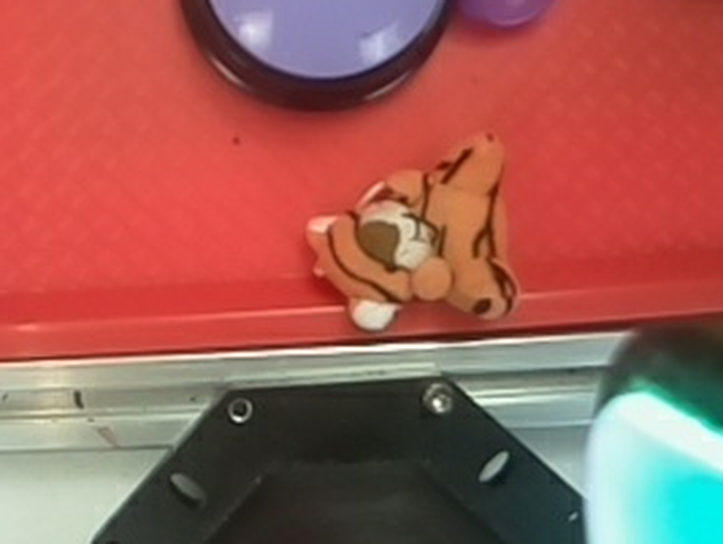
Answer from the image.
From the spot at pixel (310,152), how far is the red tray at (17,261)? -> approx. 10.2 cm
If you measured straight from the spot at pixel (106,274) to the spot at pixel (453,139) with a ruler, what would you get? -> approx. 12.2 cm
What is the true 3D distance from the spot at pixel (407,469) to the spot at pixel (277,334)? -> approx. 5.6 cm
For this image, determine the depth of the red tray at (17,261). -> approx. 28.3 cm
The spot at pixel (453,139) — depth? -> approx. 29.7 cm
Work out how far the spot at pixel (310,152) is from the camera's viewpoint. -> approx. 29.1 cm
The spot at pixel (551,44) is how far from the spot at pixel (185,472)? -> approx. 18.0 cm
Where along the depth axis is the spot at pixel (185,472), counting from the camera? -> approx. 27.3 cm
